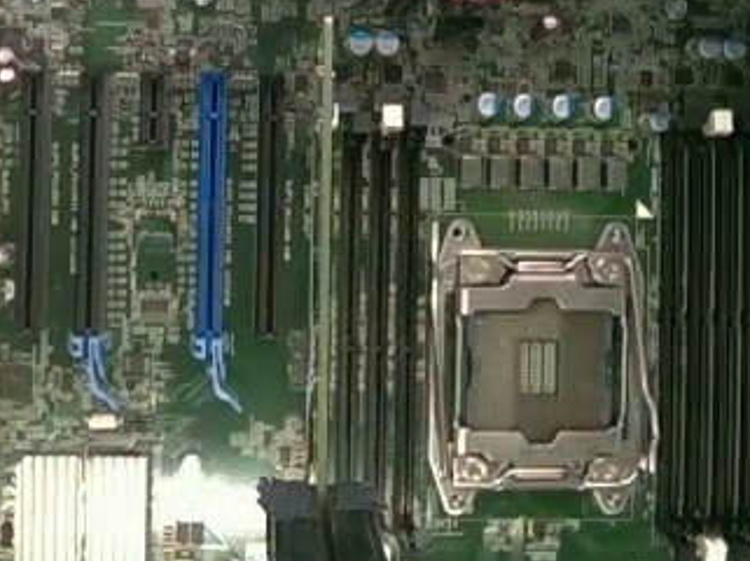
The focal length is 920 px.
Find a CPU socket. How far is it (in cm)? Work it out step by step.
Pixel: (543, 405)
Edge pixels: (542, 251), (542, 489)
Apparent span = 489 - 251 = 238 px
Real span ≈ 8.3 cm
Depth = focal length * real span / apparent span = 920 * 8.3 / 238 = 32.1 cm
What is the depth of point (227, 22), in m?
0.32
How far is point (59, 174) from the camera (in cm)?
31.9
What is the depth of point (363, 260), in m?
0.32
